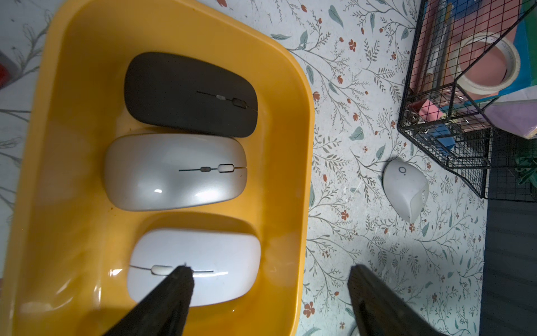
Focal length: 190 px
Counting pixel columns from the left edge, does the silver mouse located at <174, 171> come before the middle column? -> Yes
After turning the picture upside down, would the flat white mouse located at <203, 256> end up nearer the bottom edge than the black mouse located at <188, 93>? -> No
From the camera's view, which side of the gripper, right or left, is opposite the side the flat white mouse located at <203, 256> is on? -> Right
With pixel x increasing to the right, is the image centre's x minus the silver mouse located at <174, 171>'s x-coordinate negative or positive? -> Positive
